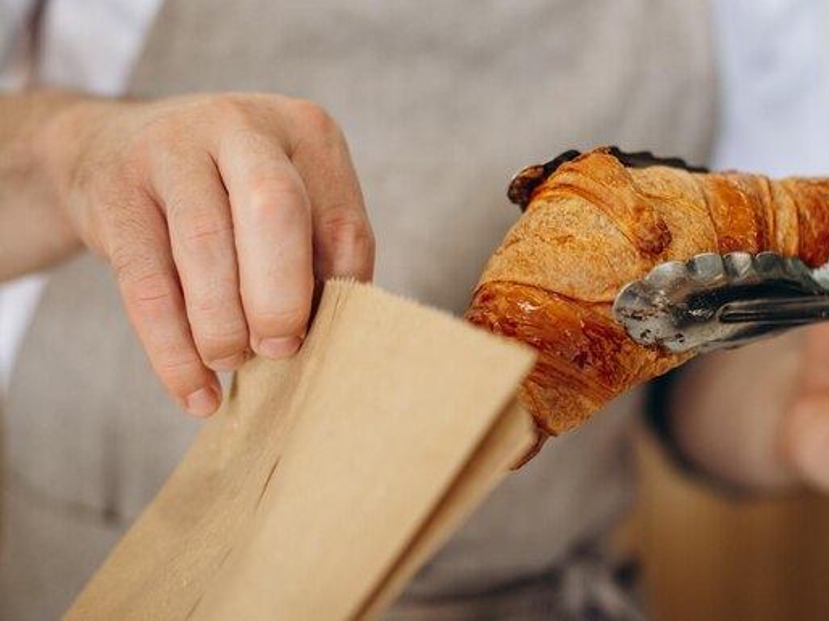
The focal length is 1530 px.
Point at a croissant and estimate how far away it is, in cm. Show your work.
Pixel: (621, 247)
Edges: (492, 331), (828, 179)
Apparent size = √((828 - 492)² + (331 - 179)²) = 369 px
True size ≈ 12.5 cm
Depth = focal length · true size / apparent size = 1530 · 12.5 / 369 = 51.8 cm
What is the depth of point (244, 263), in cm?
48.0
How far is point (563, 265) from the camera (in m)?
0.513
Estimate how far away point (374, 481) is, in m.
0.437
